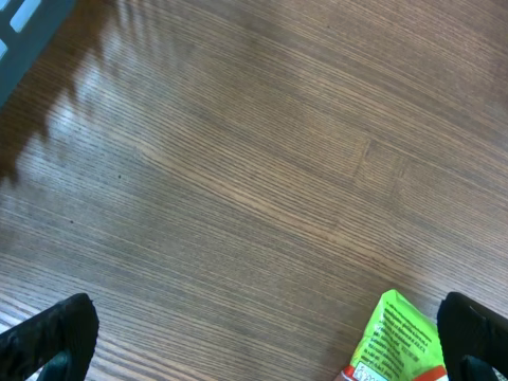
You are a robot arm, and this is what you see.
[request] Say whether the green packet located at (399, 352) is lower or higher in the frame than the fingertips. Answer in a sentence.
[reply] The green packet located at (399, 352) is lower in the frame.
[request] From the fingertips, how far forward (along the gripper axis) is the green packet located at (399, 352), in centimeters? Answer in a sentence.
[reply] Moving straight along its axis, the tool tip reaches the level of the green packet located at (399, 352) after 10.4 cm.
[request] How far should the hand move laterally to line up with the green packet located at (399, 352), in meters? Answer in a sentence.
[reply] The side-to-side move that centers the gripper on the green packet located at (399, 352) is 0.096 m to the right.
